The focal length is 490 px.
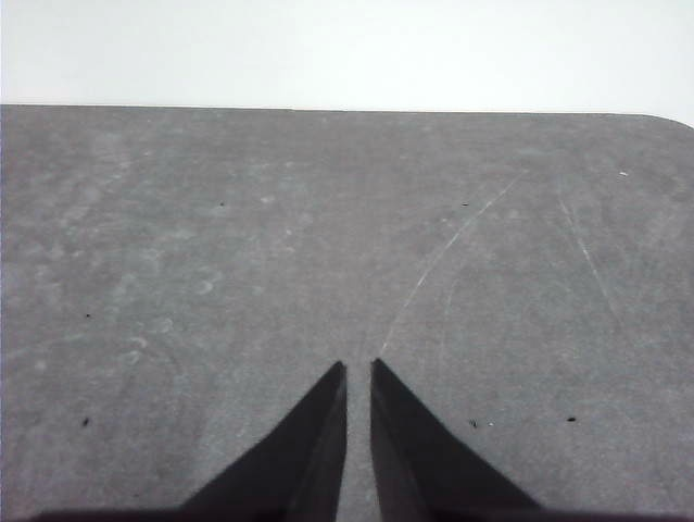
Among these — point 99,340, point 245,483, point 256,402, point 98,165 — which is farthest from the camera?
point 98,165

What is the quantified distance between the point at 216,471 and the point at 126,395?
72 millimetres

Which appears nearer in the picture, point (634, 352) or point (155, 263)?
point (634, 352)

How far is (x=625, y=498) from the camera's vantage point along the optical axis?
0.223 metres

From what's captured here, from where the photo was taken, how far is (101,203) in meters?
0.440

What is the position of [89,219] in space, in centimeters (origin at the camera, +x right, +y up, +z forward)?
(-21.5, 3.5, 41.7)

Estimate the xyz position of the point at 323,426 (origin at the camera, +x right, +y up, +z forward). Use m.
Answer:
(-0.004, -0.030, 0.089)

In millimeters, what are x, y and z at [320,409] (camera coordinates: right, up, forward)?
(-5, -29, 95)

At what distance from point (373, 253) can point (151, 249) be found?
0.171m

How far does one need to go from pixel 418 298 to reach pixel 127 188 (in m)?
0.300

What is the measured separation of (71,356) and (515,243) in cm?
33.0

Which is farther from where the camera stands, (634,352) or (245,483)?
(634,352)

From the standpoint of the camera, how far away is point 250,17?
619 mm

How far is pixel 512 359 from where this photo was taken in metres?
0.295

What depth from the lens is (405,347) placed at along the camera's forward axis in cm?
30.1

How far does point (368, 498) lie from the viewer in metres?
0.220

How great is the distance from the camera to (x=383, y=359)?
29.1cm

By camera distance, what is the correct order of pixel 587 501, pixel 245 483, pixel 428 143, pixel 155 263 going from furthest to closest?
pixel 428 143, pixel 155 263, pixel 587 501, pixel 245 483

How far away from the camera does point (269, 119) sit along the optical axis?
65.2 cm

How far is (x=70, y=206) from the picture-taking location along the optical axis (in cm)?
43.4

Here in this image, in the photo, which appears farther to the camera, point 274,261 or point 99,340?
point 274,261

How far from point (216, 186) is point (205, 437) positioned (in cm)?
28.9

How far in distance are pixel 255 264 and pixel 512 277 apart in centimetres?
19.3
